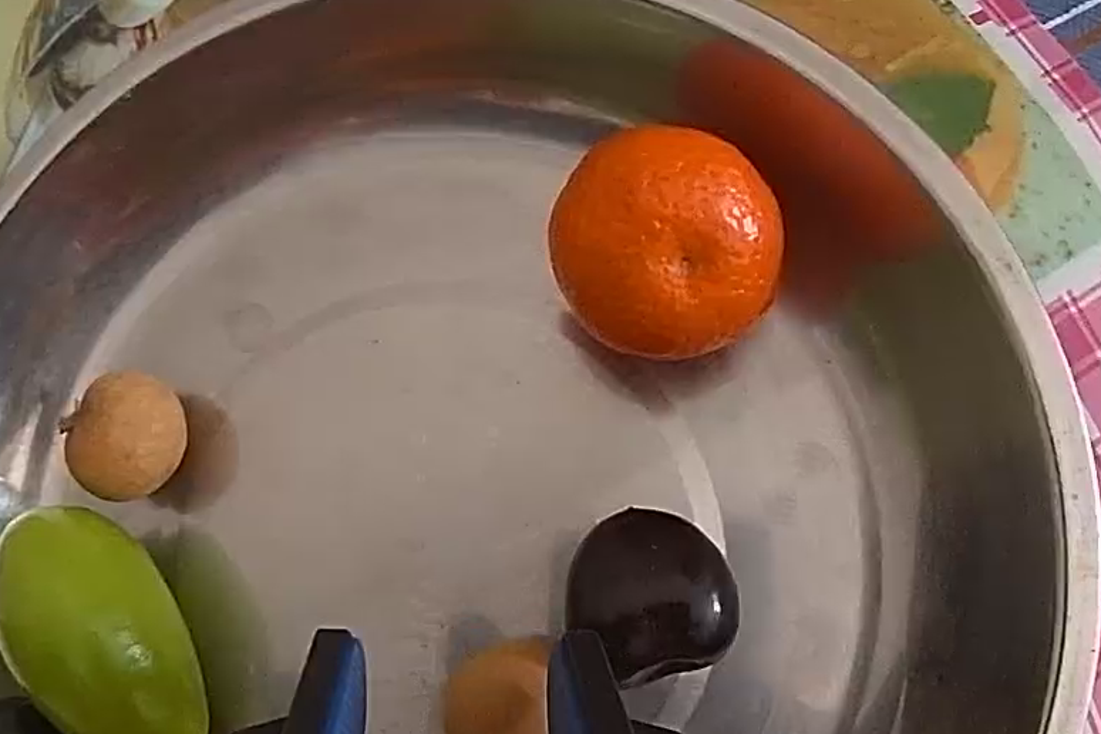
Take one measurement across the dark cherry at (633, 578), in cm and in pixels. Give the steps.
Physical size ≈ 2.9 cm
Edge pixels: (590, 532), (713, 662)
Size in the image = √((713 − 590)² + (662 − 532)²) = 179 px
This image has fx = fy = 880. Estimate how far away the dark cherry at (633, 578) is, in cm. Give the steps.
Distance from the camera = focal length × physical size / size in the image = 880 × 2.9 / 179 = 14.3 cm
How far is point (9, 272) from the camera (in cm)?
17.3
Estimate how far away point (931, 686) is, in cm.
13.2
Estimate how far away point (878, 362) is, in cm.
14.5
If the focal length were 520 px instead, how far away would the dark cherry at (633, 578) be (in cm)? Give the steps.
Distance from the camera = focal length × physical size / size in the image = 520 × 2.9 / 179 = 8.4 cm
